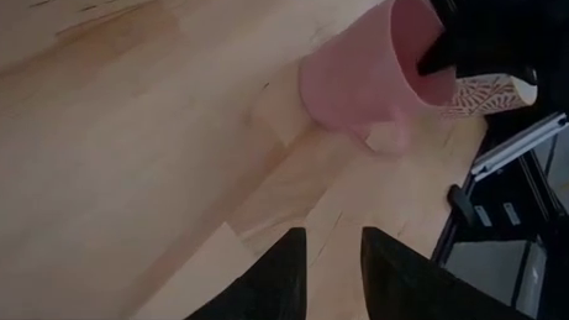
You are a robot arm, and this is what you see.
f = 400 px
Give an estimate of the distance between the spot at (226, 138) and the spot at (425, 136). I need it in cm. Tell me briefly.
Somewhere around 27.2 centimeters.
What's the range from the camera to the spot at (174, 95)? I need it in cm. Tell me briefly.
26.2 centimeters, roughly.
How far into the scene is the spot at (222, 90), counting from the camera? I need it in cm. Tell me briefly.
Approximately 28.7 centimeters.
If I'm looking through this camera, how far away is the spot at (222, 1)? I need it in cm. Answer in a sentence.
It's roughly 30.3 centimeters from the lens.
How far is the spot at (222, 90) away from the spot at (46, 209)? I need it in cm. Answer in a sentence.
That's roughly 13.5 centimeters.
Which of the two, the spot at (226, 138) or the spot at (46, 209), is further from the camera? Answer in a sentence.
That would be the spot at (226, 138).
